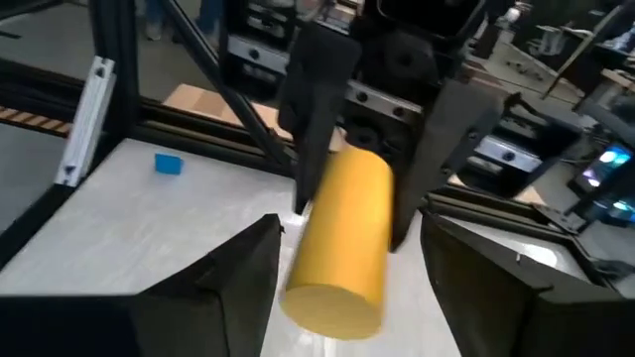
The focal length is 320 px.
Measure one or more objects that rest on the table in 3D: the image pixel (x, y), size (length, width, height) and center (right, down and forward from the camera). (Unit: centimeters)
1. blue block: [166, 164]; [3.3, 1.0, 2.0]; [-18.9, -1.7, 40.5] cm

